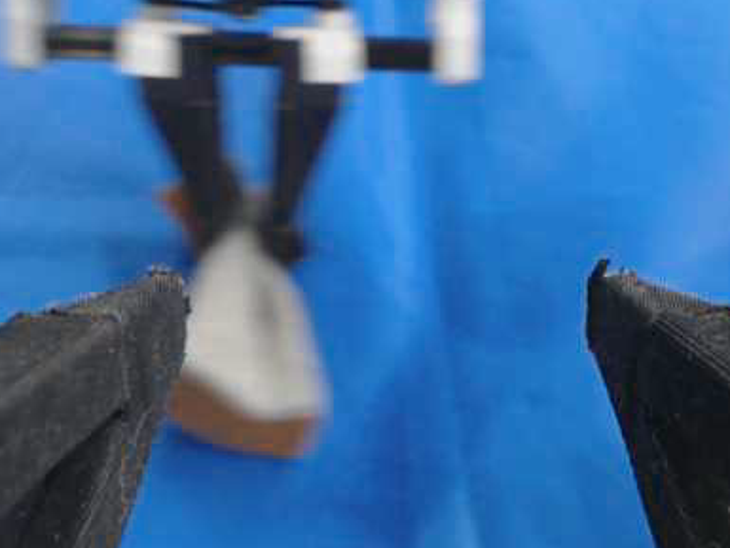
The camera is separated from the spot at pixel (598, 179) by 18.9 in.
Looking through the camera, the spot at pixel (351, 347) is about 16.6 in away.
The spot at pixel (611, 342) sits 6.1 in from the camera.
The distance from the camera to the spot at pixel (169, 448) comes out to 15.5 in.
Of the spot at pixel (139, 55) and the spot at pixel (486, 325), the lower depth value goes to the spot at pixel (139, 55).
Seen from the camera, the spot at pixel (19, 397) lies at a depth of 4.4 in.
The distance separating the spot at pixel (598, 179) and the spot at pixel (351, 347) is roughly 5.1 in.
